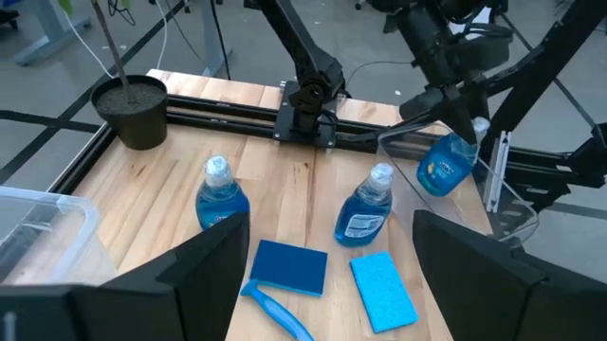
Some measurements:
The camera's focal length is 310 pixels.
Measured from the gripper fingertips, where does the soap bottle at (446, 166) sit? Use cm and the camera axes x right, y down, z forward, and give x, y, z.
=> [21.7, -3.1, 38.7]
